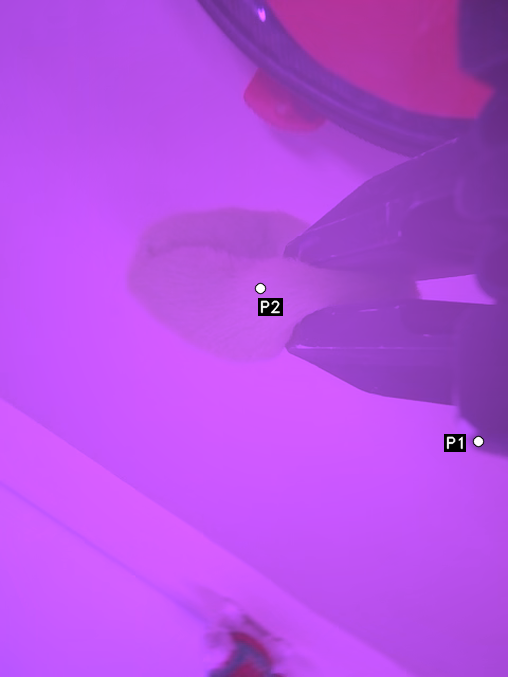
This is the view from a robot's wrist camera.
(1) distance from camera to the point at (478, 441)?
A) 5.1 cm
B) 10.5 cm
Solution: A)
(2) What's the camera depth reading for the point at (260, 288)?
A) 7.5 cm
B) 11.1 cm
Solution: A)
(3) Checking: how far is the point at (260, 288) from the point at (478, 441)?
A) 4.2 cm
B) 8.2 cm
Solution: A)
